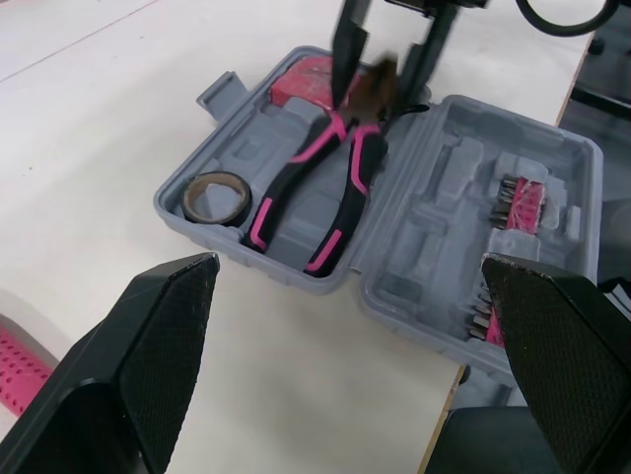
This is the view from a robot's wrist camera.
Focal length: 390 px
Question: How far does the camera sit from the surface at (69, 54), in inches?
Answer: 13.1 in

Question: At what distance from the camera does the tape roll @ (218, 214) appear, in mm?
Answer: 233 mm

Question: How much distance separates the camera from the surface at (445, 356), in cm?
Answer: 19.8 cm

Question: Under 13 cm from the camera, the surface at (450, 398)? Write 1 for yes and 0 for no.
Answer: 0

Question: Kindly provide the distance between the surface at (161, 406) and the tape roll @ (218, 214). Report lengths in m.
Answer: 0.174 m

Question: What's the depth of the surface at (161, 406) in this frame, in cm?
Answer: 6.7 cm

